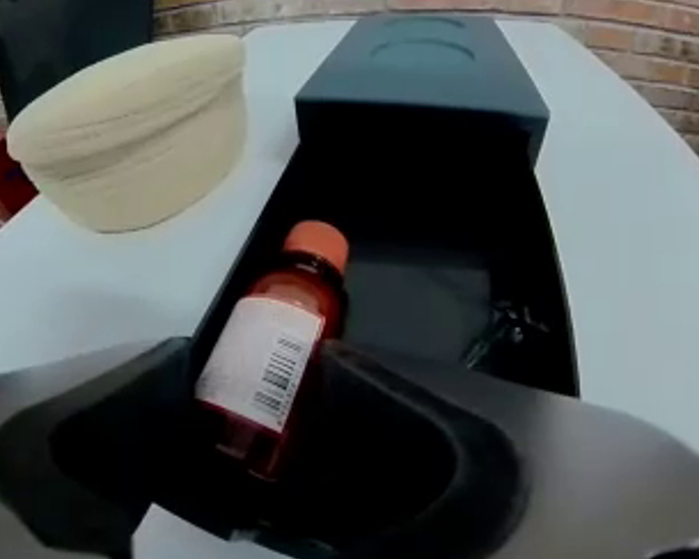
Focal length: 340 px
When pixel (294, 44) and pixel (381, 321) are compared by distance to the camera, the closer is pixel (381, 321).
Comparing how far pixel (35, 138) and pixel (113, 243) are from the camera, the farther is pixel (113, 243).
Along the optical axis, pixel (24, 12) is offset behind pixel (301, 127) by 7in.
The depth at pixel (221, 26) is 24in.
